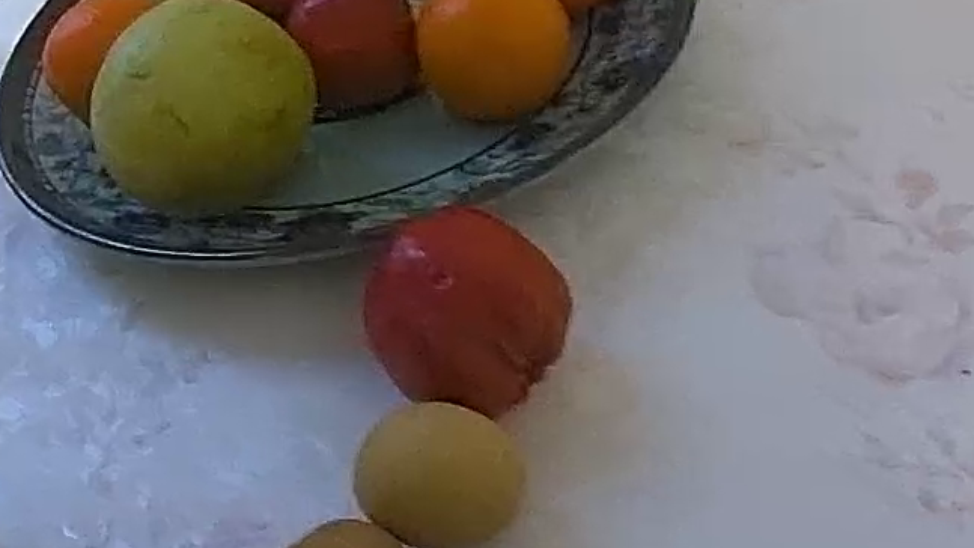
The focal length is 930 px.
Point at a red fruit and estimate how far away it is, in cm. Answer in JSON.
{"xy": [465, 313], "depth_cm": 14.1}
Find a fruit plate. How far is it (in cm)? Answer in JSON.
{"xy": [374, 170], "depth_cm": 19.3}
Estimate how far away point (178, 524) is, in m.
0.159
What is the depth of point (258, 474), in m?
0.162
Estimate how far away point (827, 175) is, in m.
0.175
